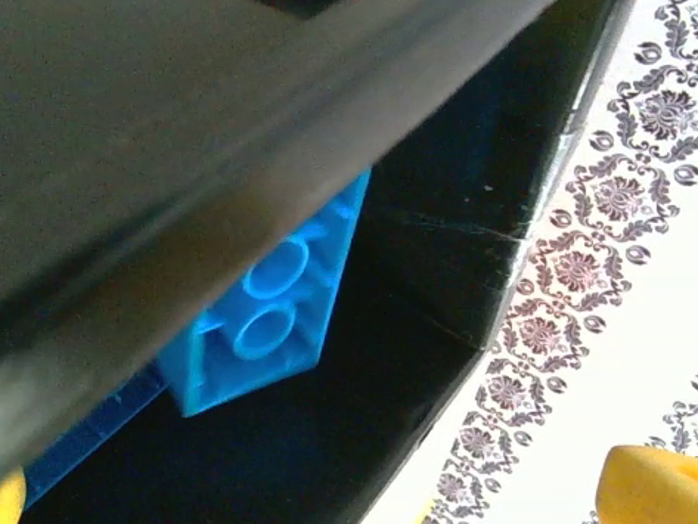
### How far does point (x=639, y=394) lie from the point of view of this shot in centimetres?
43.3 cm

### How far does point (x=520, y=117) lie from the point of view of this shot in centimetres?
9.7 cm

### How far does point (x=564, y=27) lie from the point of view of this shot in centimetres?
8.4 cm

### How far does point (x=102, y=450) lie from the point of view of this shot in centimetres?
13.3 cm

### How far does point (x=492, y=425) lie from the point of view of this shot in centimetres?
50.2 cm

